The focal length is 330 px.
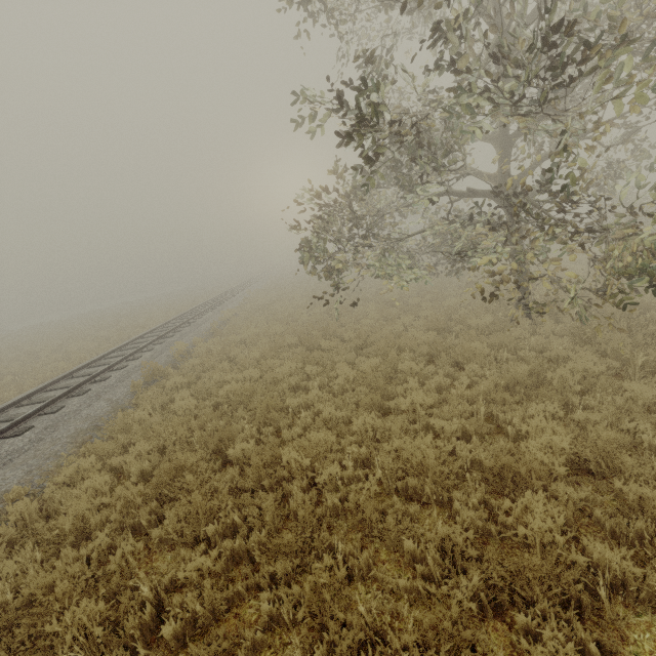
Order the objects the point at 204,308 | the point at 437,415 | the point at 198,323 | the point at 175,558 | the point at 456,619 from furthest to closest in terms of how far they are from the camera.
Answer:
the point at 204,308 → the point at 198,323 → the point at 437,415 → the point at 175,558 → the point at 456,619

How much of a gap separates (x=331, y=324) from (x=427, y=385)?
646 cm

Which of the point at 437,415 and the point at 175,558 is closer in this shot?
the point at 175,558

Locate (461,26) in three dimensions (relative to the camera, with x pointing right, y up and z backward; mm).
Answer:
(1908, 4307, -4680)

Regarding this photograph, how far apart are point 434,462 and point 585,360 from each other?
4853mm

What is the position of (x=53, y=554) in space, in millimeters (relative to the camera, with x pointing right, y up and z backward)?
(-4020, -3313, -4809)

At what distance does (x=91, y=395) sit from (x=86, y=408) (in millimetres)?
781

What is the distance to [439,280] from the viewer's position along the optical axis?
19859 mm

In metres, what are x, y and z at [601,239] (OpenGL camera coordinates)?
(4.93, 1.60, -5.92)

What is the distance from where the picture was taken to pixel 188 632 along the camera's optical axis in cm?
353

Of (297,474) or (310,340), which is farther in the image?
(310,340)

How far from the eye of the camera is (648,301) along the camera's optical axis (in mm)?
9305

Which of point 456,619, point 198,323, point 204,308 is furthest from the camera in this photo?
point 204,308

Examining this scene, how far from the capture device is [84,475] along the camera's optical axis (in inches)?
244

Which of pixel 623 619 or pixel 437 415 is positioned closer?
pixel 623 619

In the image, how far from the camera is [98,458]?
6793 millimetres

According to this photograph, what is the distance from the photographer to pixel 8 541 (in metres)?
5.14

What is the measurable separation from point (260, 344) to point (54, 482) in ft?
25.6

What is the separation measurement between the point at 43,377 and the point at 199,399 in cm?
957

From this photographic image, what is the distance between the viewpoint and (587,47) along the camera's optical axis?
393cm

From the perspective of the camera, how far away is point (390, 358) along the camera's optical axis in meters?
8.78

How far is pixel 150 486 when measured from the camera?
19.2 ft

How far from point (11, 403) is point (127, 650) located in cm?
971
